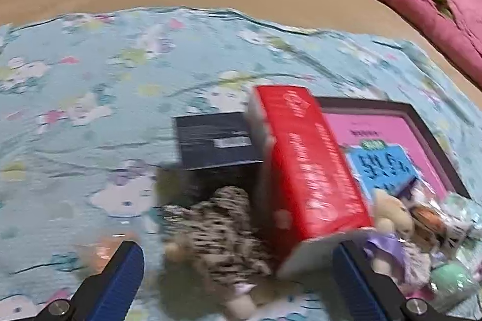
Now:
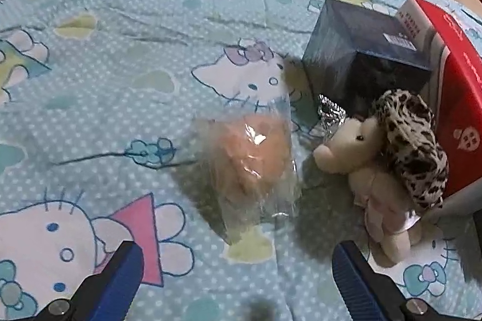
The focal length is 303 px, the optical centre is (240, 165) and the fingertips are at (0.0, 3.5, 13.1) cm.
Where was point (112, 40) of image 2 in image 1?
[36, 179]
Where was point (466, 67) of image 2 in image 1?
[290, 150]
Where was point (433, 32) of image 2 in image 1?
[264, 124]
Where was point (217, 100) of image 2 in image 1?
[103, 219]
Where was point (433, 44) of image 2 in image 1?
[264, 136]
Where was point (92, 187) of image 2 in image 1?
[35, 285]
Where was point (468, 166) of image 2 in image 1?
[285, 241]
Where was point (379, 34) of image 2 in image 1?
[211, 142]
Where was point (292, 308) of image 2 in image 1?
out of view
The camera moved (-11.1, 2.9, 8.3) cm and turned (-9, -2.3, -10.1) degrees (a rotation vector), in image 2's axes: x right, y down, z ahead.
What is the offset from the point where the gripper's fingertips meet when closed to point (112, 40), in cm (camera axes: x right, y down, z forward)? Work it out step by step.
Match in image 1: (36, 179)
Lens distortion: too large to triangulate
Estimated depth: about 20.6 cm
Right of the camera: about -10.0 cm
Down from the camera: about -9.7 cm
From the fingertips = (right, down, depth) - fingertips = (-10.0, -9.7, 20.6) - (0.0, 3.5, 13.1) = (-10.0, -13.2, 7.5) cm
Is that point where the fingertips would close? no
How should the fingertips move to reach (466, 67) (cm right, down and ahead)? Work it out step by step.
Match in image 1: (290, 150)
Lens distortion: too large to triangulate
Estimated depth: about 17.1 cm
Right of the camera: about 16.9 cm
Down from the camera: about -7.3 cm
From the fingertips = (right, down, depth) - fingertips = (16.9, -7.3, 17.1) - (0.0, 3.5, 13.1) = (16.9, -10.8, 4.0) cm
Is that point where the fingertips would close? no
